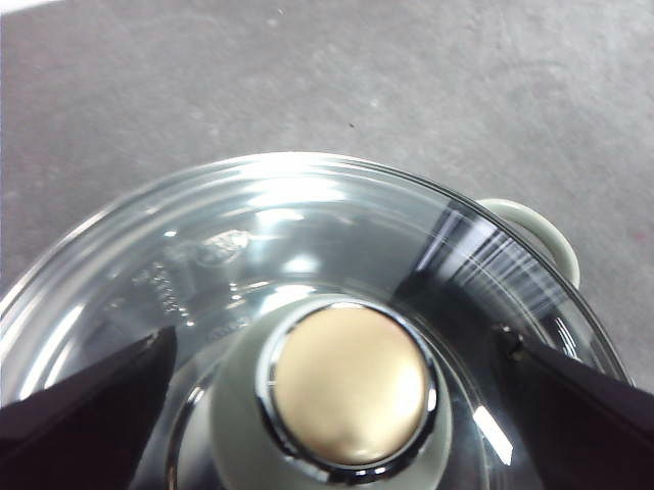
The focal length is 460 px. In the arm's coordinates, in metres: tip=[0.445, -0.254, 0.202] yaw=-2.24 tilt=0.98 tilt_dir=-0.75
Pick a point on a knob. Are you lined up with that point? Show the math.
Knob: pixel (353, 384)
Spot straight below the gripper: (334, 339)
Offset right in the picture: about 0.005 m
Offset up in the picture: about -0.015 m
Picture right, in the arm's axes = (cos(yaw), sin(yaw)) = (cos(-2.24), sin(-2.24)) = (-0.620, -0.784)
Picture up, in the arm's axes = (-sin(yaw), cos(yaw)) = (0.784, -0.620)
Move = offset right * picture right + offset up * picture up = 0.005 * (-0.620, -0.784) + (-0.015) * (0.784, -0.620) = (-0.015, 0.005) m
New position = tip + move = (0.445, -0.254) + (-0.015, 0.005) = (0.430, -0.249) m
Length of the move = sqrt((-0.015)^2 + 0.005^2) = 0.016 m
Lined up (within 0.02 m)? 0.016 < 0.02, so yes
